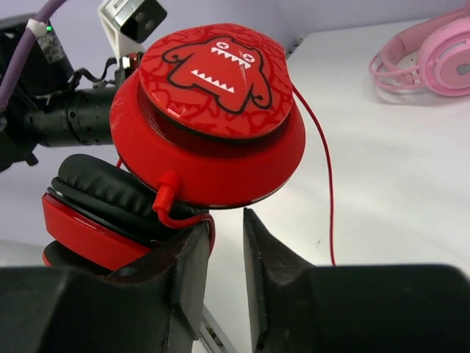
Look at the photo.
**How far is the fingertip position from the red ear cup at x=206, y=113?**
0.061 m.

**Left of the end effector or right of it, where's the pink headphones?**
Right for the pink headphones.

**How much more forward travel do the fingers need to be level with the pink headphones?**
0.306 m more.

